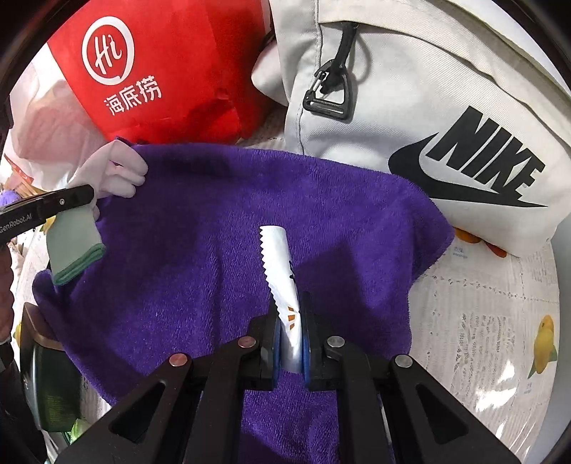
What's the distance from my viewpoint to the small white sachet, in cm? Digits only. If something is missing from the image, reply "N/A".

10.1

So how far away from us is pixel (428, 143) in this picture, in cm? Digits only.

9.8

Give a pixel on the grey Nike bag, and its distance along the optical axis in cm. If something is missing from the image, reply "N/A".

(445, 106), 7.9 cm

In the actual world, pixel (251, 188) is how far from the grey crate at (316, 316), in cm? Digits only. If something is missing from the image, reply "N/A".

N/A

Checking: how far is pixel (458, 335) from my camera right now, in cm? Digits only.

11.3

